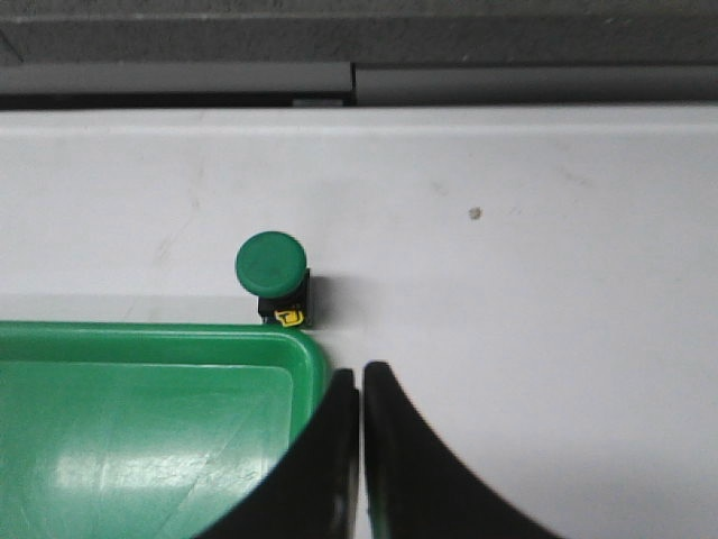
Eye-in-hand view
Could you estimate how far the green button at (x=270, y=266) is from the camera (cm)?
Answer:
29 cm.
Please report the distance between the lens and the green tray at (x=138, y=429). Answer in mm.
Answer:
333 mm.
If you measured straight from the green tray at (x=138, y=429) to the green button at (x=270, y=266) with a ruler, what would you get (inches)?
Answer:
5 in.
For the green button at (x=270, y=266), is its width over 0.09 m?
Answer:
Nope.
